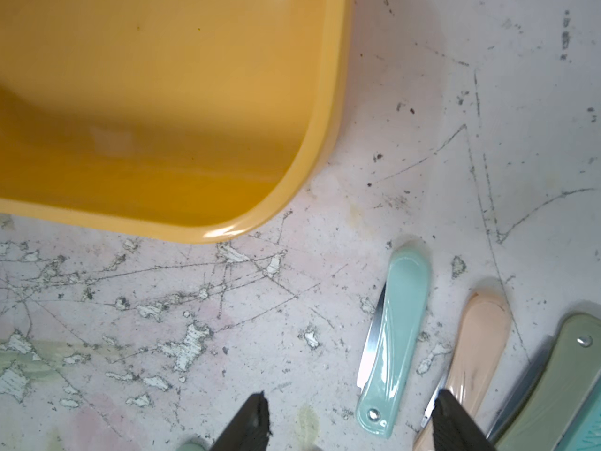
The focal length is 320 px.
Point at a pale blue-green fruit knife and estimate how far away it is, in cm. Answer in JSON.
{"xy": [392, 335], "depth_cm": 16.4}
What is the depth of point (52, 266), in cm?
20.6
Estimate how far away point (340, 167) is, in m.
0.166
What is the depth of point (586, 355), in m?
0.148
